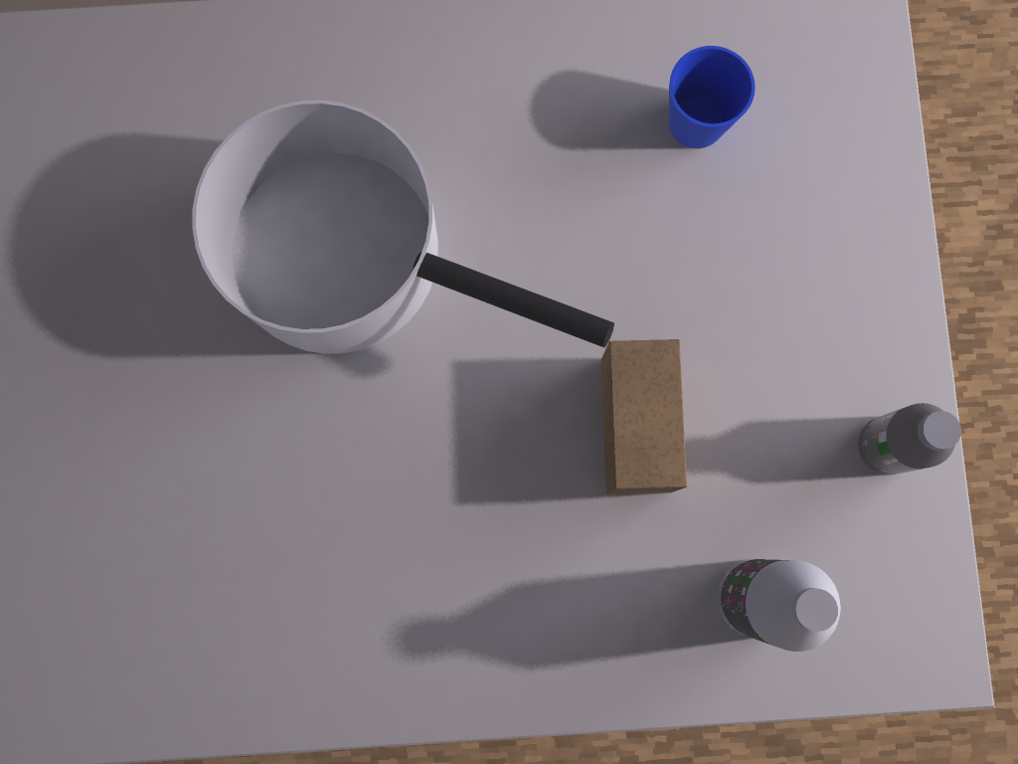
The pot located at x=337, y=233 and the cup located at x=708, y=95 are 0.371 meters apart.
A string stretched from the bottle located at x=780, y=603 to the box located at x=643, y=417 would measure 0.189 meters.
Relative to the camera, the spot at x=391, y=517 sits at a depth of 1.004 meters.
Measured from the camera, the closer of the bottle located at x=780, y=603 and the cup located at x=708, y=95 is the bottle.
